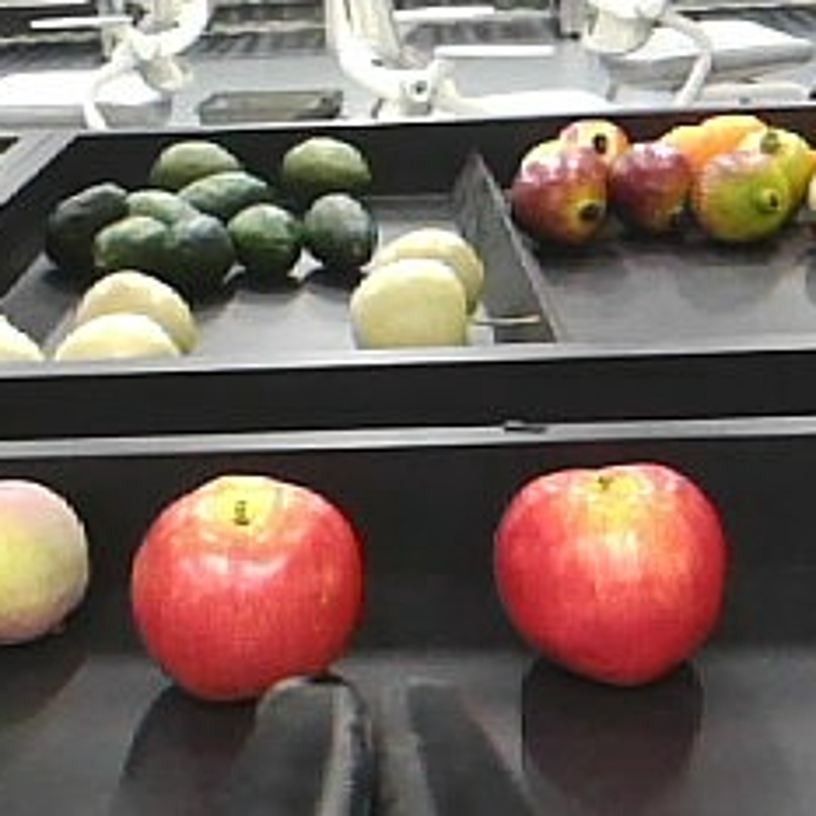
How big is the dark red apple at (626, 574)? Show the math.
Actual size ≈ 9.4 cm
Opposite edges: (495, 574), (723, 574)
Size in the image = 723 - 495 = 228 px
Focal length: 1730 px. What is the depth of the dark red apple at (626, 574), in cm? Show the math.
Distance = focal length · actual size / size in the image = 1730 · 9.4 / 228 = 71.3 cm
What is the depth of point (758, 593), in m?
0.810
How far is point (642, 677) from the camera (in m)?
0.721
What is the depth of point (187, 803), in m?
0.667
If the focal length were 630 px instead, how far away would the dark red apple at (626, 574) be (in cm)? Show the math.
Distance = focal length · actual size / size in the image = 630 · 9.4 / 228 = 26.0 cm
